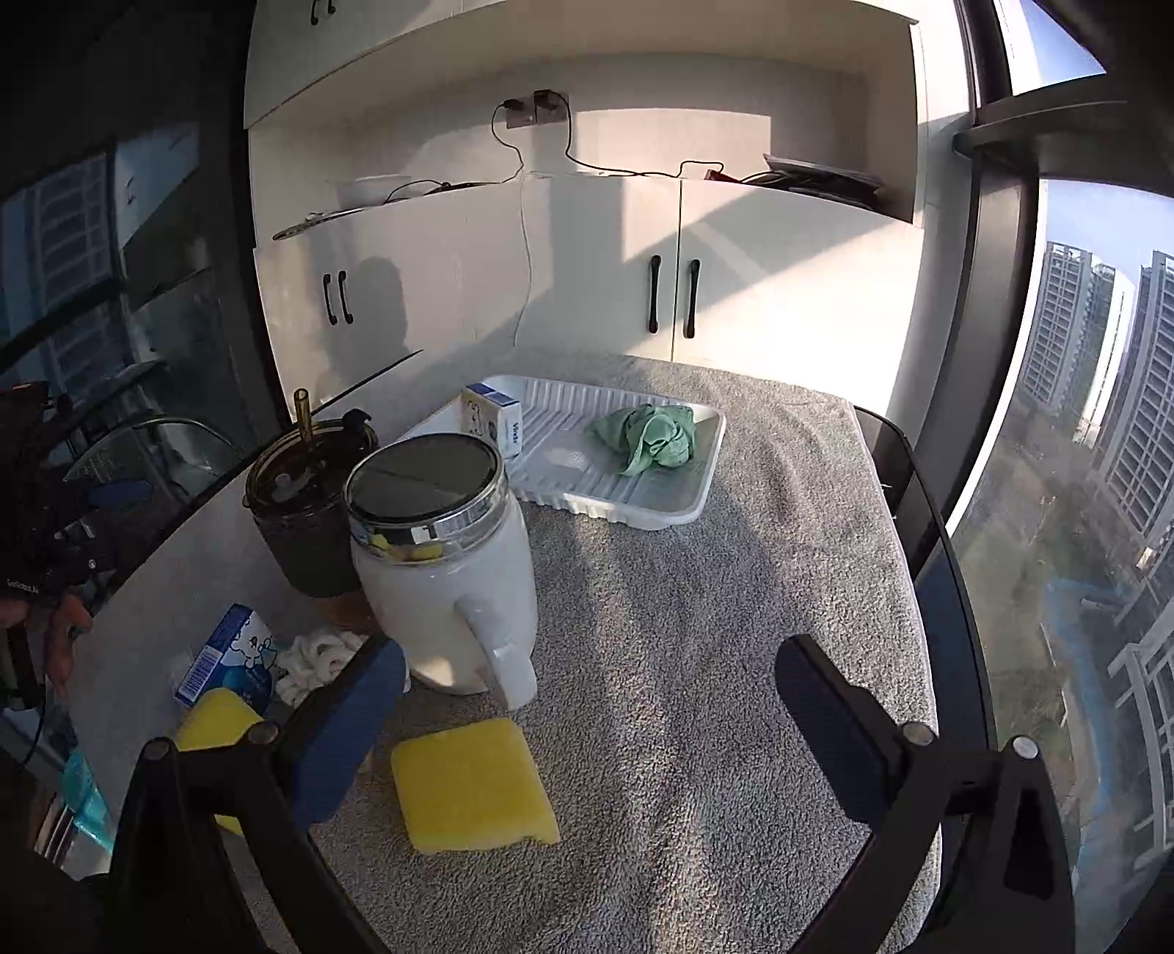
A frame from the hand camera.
distance from camera to the yellow sponge located at <469, 786>?
6.3 in.
need width of the crumpled green cloth located at <650, 434>
2.3 in.
What's the distance to the crumpled green cloth located at <650, 434> from the camera position?
14.4 in.
